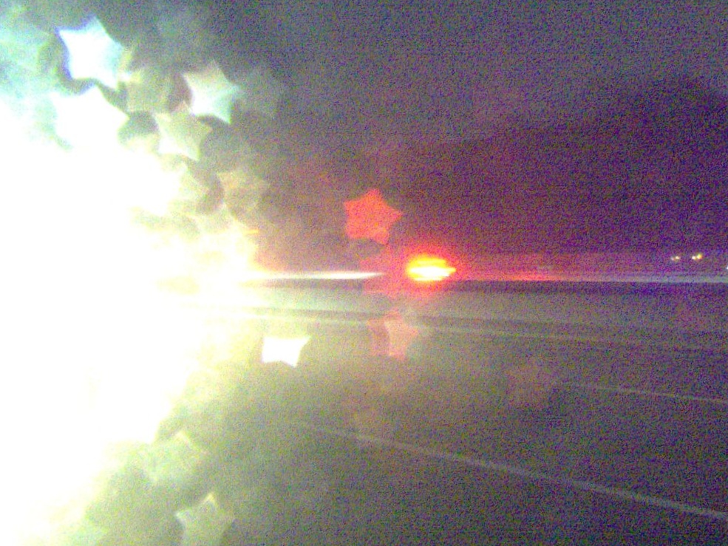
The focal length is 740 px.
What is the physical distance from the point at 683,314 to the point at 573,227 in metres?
34.6

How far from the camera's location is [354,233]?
63.3 metres

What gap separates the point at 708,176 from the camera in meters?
43.3

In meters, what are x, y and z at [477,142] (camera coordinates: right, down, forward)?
(9.61, -10.62, 61.08)

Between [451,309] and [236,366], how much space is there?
6.86 m

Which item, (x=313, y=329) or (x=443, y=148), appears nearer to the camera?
(x=313, y=329)

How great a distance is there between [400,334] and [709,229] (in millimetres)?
28668

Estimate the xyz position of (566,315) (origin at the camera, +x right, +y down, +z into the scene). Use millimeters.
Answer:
(4242, 881, 15109)

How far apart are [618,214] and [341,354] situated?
35444 millimetres

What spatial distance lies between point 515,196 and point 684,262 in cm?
1507

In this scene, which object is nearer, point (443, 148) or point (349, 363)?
point (349, 363)

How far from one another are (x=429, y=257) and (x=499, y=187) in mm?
7131

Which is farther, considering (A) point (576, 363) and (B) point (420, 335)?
(B) point (420, 335)

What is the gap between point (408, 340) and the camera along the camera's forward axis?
1609 centimetres

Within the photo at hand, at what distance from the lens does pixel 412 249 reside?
2238 inches

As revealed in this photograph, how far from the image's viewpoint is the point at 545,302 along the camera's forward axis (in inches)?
611

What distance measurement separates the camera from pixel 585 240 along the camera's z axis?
44646 millimetres

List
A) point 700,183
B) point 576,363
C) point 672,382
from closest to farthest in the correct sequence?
1. point 672,382
2. point 576,363
3. point 700,183

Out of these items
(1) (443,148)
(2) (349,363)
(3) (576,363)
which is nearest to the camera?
(3) (576,363)

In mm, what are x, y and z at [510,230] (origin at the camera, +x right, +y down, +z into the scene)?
(9847, -2782, 48672)

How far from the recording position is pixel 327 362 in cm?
1239

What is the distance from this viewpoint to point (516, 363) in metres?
11.3

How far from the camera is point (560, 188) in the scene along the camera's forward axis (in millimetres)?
48413
